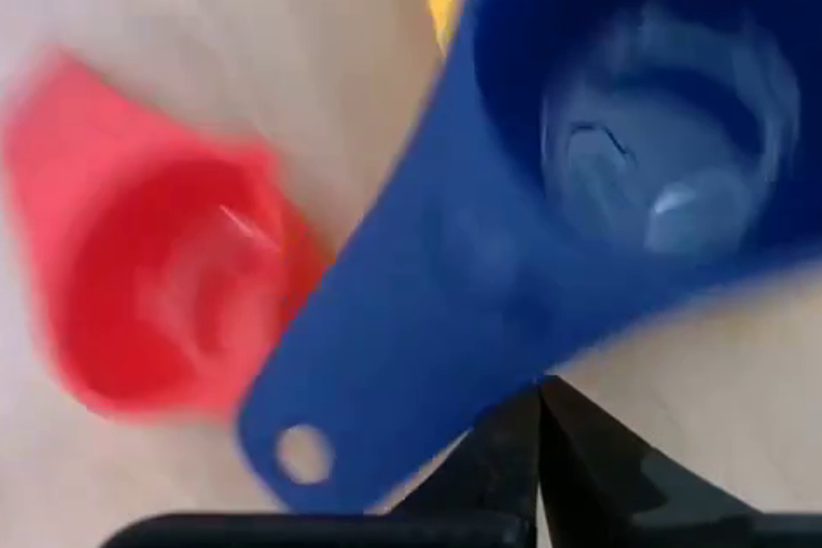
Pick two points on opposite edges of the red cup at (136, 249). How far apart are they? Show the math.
Real size ≈ 5.9 cm
Edges: (70, 389), (191, 134)
Size in pixels = √((191 − 70)² + (389 − 134)²) = 282 px
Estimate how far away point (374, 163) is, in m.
0.140
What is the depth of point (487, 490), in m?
0.063
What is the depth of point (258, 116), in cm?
14.8
